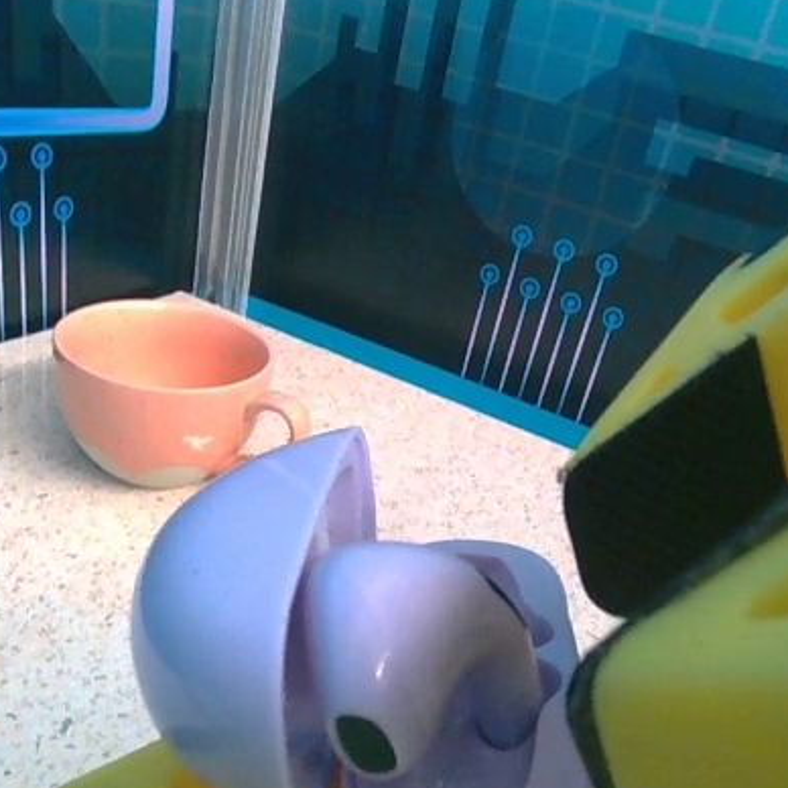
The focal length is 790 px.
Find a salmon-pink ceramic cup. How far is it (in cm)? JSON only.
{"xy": [189, 399], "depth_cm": 39.9}
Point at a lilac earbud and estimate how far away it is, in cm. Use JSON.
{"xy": [411, 630], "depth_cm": 5.6}
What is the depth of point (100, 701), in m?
0.318
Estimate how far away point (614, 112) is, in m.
0.587
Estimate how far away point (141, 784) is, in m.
0.063
